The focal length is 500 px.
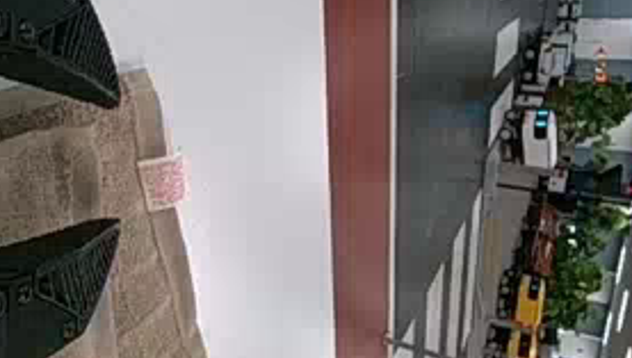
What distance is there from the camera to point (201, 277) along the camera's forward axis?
0.298 metres

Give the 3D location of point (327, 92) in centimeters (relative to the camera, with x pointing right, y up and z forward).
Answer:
(4.9, 39.4, 223.3)

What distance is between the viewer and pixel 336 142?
2.400 m

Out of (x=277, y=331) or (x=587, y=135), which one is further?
(x=587, y=135)

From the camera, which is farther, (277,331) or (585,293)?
(585,293)

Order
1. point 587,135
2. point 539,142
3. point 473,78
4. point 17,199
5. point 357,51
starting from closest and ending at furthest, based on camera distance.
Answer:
point 17,199
point 357,51
point 473,78
point 539,142
point 587,135

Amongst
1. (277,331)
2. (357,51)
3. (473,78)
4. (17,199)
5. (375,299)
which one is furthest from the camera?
(473,78)

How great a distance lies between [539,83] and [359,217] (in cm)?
745.6

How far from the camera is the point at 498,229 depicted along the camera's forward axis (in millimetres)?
8248

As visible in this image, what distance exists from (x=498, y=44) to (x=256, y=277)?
6681 millimetres

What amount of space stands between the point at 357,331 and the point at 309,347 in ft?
9.004

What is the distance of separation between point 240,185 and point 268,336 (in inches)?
5.17

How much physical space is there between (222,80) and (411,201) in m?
3.548

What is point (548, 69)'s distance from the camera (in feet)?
28.736

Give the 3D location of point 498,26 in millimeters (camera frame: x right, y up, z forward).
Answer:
(2306, 1944, 6299)

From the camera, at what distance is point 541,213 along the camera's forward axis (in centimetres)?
1356.6

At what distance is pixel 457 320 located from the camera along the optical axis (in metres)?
6.323

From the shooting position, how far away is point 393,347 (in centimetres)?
380.6

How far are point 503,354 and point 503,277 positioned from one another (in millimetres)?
2201

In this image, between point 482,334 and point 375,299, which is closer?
point 375,299

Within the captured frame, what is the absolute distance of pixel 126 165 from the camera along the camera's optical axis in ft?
0.741

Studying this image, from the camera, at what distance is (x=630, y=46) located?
13.850 m

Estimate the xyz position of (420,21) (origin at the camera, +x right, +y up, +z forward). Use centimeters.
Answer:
(70.7, 107.0, 335.0)
